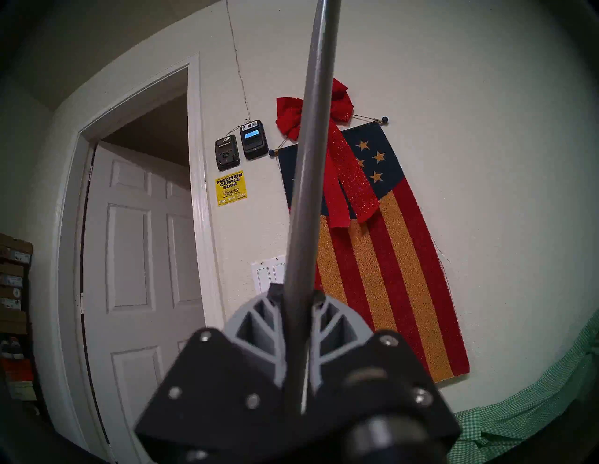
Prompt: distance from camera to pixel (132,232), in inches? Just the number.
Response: 9.4

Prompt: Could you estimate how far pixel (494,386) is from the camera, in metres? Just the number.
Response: 0.123

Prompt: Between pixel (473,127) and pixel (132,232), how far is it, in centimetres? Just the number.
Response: 36.0

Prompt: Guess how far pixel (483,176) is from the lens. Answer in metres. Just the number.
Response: 0.162

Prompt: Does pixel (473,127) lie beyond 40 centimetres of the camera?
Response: nope

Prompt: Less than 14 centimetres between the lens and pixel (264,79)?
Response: nope

